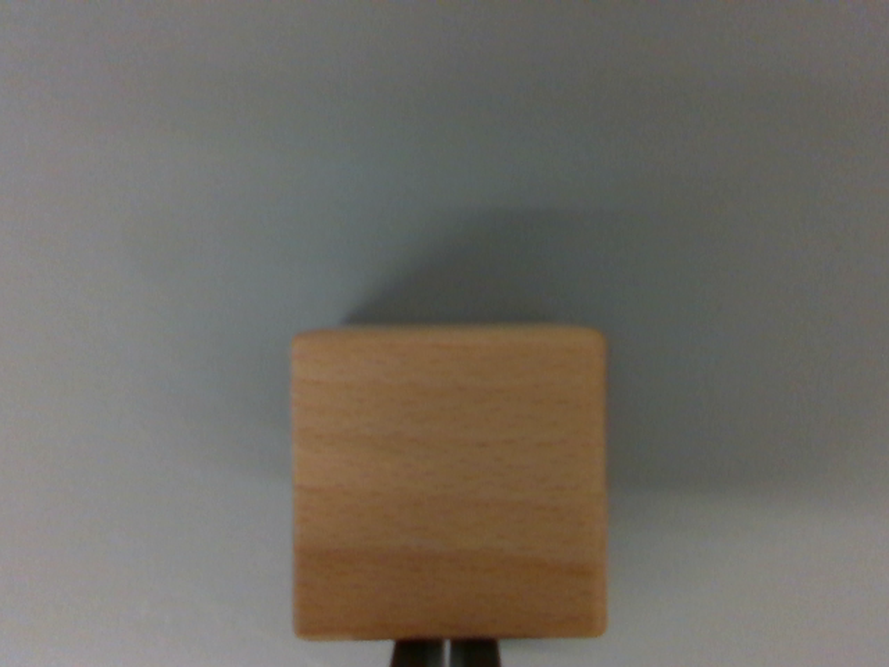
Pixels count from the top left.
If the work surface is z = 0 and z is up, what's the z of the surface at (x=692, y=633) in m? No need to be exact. It's 0.00 m up.
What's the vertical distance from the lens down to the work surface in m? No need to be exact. It's 0.16 m up.
